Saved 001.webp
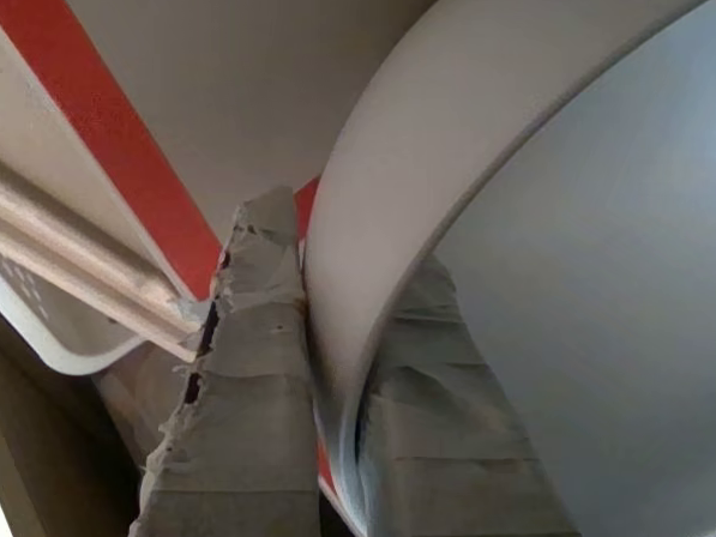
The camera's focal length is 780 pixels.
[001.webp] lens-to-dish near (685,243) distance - 17.6 centimetres
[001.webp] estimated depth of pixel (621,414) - 18.7 centimetres
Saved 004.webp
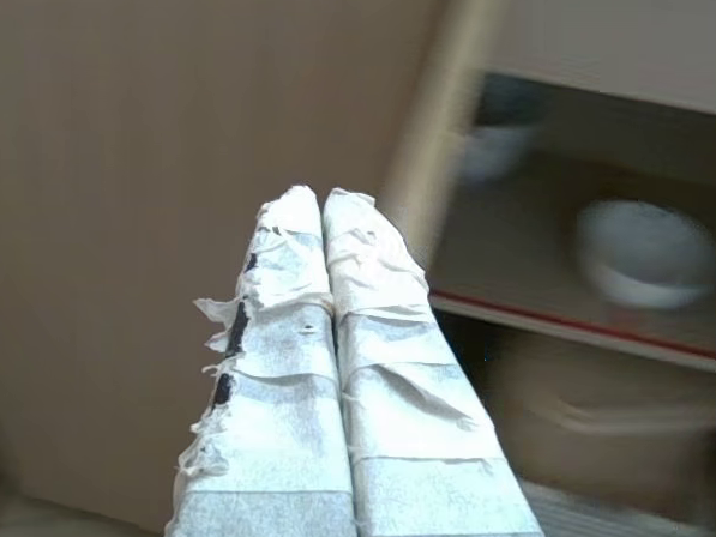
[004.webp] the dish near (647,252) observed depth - 82.9 centimetres
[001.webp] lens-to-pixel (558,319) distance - 18.2 centimetres
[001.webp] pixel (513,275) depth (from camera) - 17.8 centimetres
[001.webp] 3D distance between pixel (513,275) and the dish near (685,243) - 3.6 centimetres
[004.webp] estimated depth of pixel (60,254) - 62.0 centimetres
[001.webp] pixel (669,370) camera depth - 18.7 centimetres
